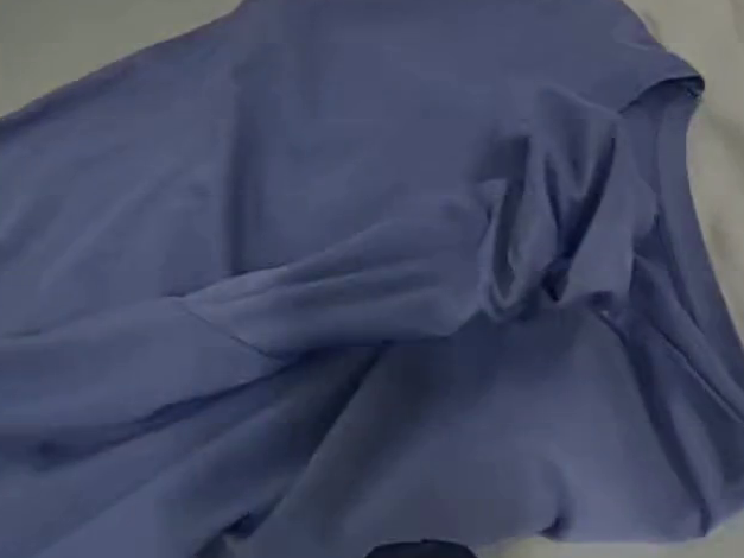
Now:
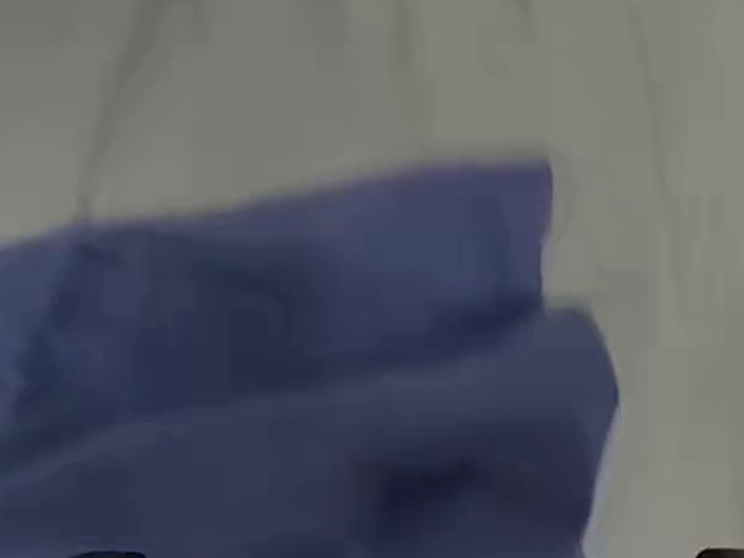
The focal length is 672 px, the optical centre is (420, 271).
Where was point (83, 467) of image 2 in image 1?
moved
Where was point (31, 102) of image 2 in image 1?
hidden
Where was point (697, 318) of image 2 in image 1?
out of view
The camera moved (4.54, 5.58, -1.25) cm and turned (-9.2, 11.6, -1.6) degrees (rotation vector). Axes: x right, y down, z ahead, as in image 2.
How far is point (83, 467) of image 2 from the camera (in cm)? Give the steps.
Match in image 1: it moved, so can't triangulate
Depth by eye ~ 20.8 cm
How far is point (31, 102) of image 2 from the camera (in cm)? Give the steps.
Match in image 1: hidden, so can't triangulate
Depth by eye ~ 26.8 cm
